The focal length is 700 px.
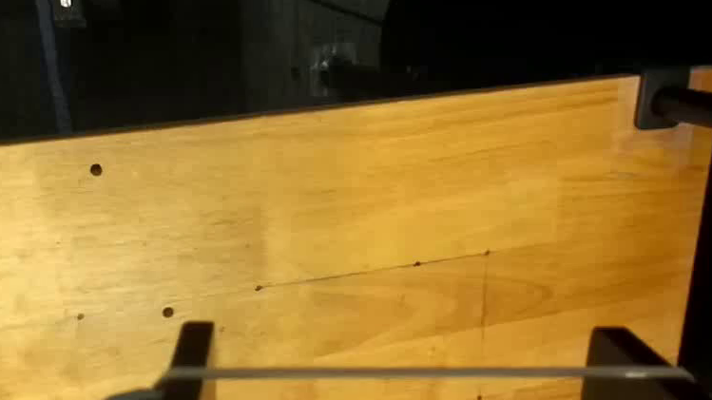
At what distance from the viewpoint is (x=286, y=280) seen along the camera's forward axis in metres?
0.582

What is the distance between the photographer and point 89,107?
52.69 inches

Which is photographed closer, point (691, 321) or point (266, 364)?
point (266, 364)

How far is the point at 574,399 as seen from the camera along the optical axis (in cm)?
72.9

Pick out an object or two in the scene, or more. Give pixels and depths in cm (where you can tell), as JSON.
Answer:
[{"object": "black pole stand", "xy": [657, 98], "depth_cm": 65.4}, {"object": "pale rubber band", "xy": [401, 372]}]

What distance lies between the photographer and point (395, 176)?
0.591 metres

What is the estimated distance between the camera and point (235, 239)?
0.556m

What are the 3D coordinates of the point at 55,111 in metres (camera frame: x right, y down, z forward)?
(-0.584, -0.174, 1.316)

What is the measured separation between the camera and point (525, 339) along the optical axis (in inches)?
27.06

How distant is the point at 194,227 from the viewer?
1.774 feet

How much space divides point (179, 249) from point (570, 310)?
0.384 meters

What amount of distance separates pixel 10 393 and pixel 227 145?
0.870 ft

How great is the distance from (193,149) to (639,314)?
47.6 cm

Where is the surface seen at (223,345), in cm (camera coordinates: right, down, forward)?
(-11.2, 12.4, 57.8)

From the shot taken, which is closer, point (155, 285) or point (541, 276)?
point (155, 285)

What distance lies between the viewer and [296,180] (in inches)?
22.07

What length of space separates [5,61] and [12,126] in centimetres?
12.3

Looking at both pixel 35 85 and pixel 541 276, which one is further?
pixel 35 85
